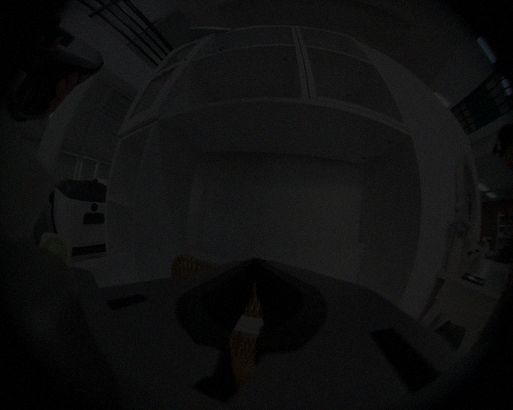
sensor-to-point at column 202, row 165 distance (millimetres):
539
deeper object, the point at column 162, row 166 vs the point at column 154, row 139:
point at column 162, row 166
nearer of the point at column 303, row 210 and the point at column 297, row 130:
point at column 297, row 130
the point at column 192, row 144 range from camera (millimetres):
418
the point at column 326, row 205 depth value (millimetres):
423
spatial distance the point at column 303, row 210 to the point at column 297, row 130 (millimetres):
278
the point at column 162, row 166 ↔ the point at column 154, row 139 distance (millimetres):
86
